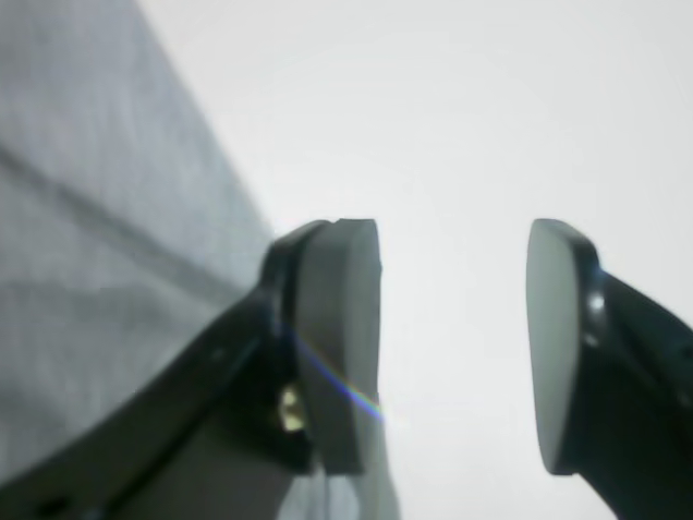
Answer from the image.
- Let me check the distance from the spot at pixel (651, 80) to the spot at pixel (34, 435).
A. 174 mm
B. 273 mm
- B. 273 mm
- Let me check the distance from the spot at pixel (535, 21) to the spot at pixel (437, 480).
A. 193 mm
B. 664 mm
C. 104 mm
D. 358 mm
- A. 193 mm
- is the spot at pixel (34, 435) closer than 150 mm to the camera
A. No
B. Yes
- A. No
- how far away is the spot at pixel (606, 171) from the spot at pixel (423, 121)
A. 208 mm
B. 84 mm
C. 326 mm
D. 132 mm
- B. 84 mm
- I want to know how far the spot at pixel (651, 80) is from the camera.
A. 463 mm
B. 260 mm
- B. 260 mm
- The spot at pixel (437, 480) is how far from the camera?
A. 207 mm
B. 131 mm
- A. 207 mm
